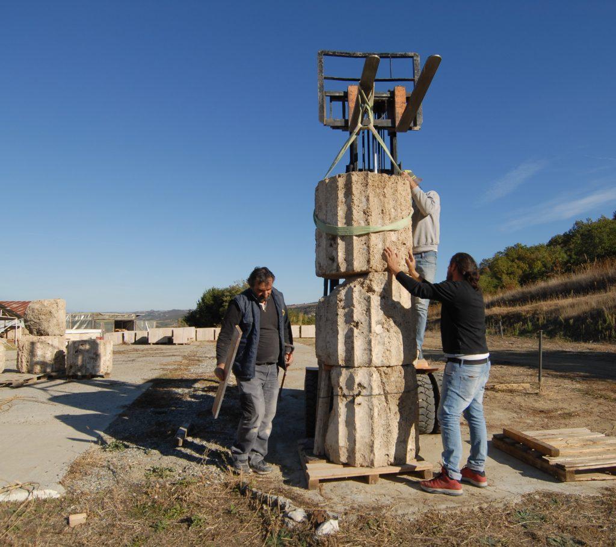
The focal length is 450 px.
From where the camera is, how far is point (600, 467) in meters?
4.03

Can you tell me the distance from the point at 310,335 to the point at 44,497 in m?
16.8

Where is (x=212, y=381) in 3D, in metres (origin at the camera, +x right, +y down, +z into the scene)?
(-1.96, 2.20, 9.20)

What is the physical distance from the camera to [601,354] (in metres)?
12.2

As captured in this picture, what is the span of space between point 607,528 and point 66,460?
4.82m

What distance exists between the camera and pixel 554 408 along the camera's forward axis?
661cm

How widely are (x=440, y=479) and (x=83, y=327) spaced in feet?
96.3

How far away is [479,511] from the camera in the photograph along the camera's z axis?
3.46 m

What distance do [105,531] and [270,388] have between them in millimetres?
1862

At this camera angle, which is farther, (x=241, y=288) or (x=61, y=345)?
(x=241, y=288)

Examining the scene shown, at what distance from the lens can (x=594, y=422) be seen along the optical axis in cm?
579

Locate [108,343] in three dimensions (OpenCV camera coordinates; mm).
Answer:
(-4334, 1510, 9812)

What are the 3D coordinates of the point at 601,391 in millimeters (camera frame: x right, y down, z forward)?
(4902, 1966, 7547)

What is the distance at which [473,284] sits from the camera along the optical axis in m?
4.04

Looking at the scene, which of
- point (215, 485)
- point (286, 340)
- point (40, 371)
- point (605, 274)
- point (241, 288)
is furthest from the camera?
point (241, 288)

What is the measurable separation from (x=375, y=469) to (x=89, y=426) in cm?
401

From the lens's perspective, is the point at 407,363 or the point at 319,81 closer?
the point at 407,363

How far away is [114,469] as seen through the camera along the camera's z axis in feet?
14.5

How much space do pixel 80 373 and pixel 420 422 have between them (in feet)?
24.6

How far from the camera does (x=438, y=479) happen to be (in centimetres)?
380

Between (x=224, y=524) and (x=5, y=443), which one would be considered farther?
(x=5, y=443)

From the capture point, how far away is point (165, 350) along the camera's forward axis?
1608 cm

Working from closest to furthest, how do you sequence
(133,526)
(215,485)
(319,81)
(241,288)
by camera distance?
(133,526) < (215,485) < (319,81) < (241,288)
